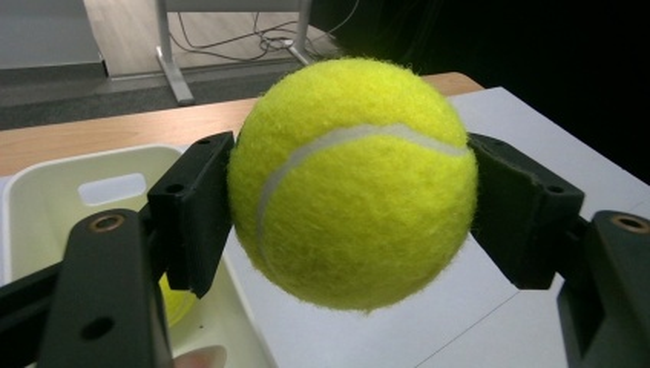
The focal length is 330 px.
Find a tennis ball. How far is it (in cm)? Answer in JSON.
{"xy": [353, 184], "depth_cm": 7.4}
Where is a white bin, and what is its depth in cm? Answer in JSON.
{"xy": [46, 190], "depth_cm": 21.8}
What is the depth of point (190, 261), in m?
0.08
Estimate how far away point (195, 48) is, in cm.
207.5
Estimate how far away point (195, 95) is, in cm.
171.6
